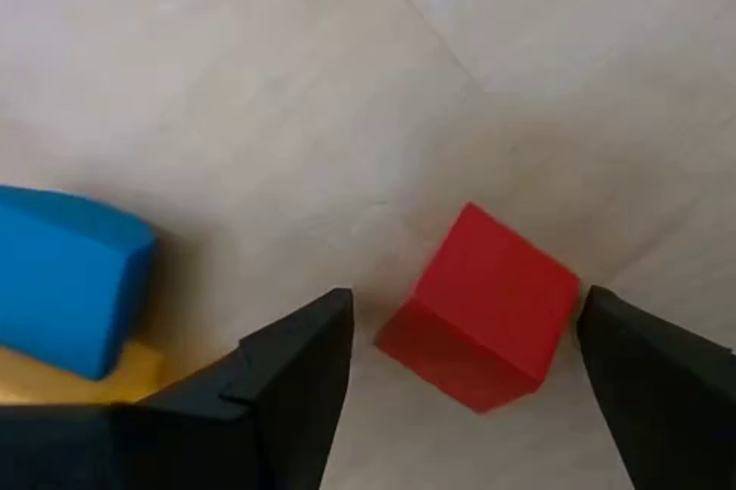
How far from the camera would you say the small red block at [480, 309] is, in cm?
9.5 cm
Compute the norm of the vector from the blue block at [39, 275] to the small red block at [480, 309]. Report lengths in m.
0.088 m
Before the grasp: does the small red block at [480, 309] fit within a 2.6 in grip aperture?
Yes
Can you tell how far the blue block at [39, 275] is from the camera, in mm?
97 mm
